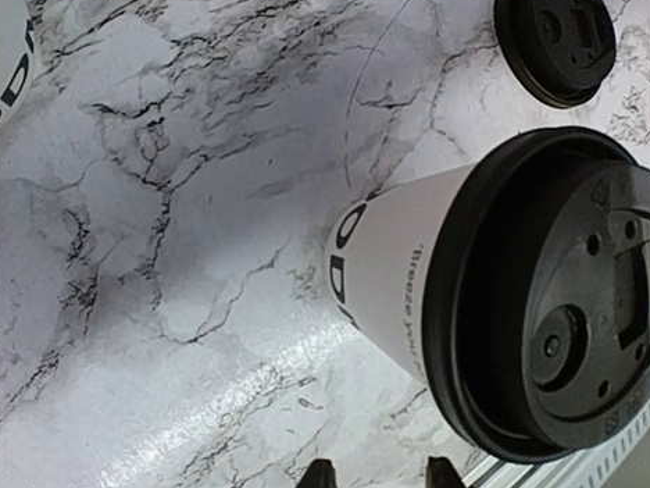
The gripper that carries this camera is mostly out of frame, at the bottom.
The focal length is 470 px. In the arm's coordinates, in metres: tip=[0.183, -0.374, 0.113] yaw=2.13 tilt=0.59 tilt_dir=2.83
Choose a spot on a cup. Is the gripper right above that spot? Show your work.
Cup: at (524, 278)
Where the gripper would land: (265, 350)
Gap right in the image ≈ 0.024 m
Gap up in the image ≈ 0.044 m
Image right, in the arm's axes = (cos(yaw), sin(yaw)) = (cos(2.13), sin(2.13)) = (-0.531, 0.848)
Image up, in the arm's axes = (-sin(yaw), cos(yaw)) = (-0.848, -0.531)
Move = gap right × image right + gap up × image up = 0.024 × (-0.531, 0.848) + 0.044 × (-0.848, -0.531) = (-0.050, -0.003) m
New position = tip + move = (0.183, -0.374) + (-0.050, -0.003) = (0.133, -0.377) m
Length of the move = √((-0.050)² + (-0.003)²) = 0.050 m
Lined up (within 0.02 m)? 0.050 ≥ 0.02, so no
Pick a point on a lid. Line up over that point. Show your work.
Lid: at (554, 28)
Where the gripper would land: (265, 350)
Gap right in the image ≈ 0.158 m
Gap up in the image ≈ 0.156 m
Image right, in the arm's axes = (cos(yaw), sin(yaw)) = (cos(2.13), sin(2.13)) = (-0.531, 0.848)
Image up, in the arm's axes = (-sin(yaw), cos(yaw)) = (-0.848, -0.531)
Move = gap right × image right + gap up × image up = 0.158 × (-0.531, 0.848) + 0.156 × (-0.848, -0.531) = (-0.216, 0.051) m
New position = tip + move = (0.183, -0.374) + (-0.216, 0.051) = (-0.033, -0.323) m
Length of the move = √((-0.216)² + 0.051²) = 0.222 m
Lined up before the move (within 0.02 m)? 0.222 ≥ 0.02, so no
